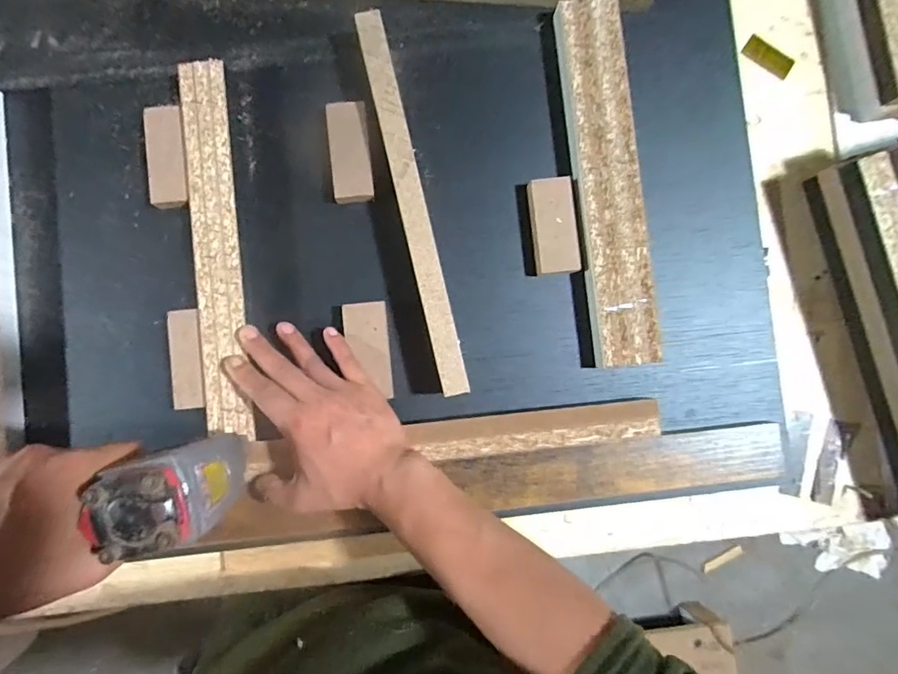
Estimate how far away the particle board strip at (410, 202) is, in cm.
40.4
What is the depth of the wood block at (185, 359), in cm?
40.1
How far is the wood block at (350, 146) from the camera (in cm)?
41.3
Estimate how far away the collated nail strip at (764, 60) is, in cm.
45.1
